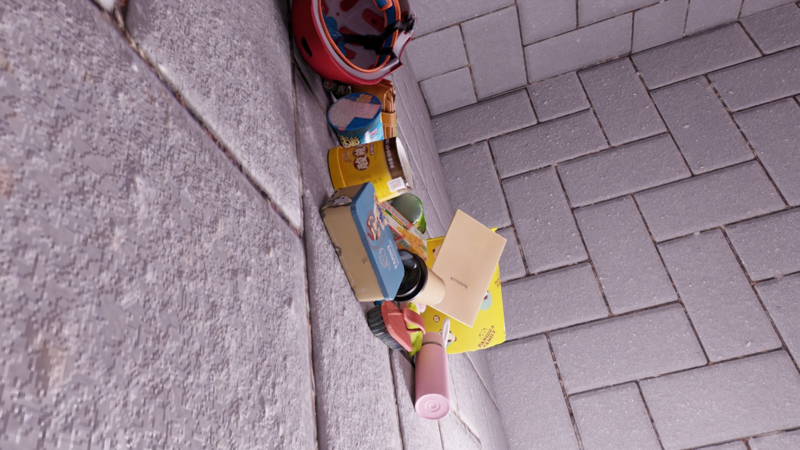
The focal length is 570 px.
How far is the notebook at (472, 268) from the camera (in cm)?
119.5
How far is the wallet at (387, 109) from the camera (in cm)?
106.2
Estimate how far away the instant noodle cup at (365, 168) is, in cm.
95.2
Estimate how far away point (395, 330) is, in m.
0.902
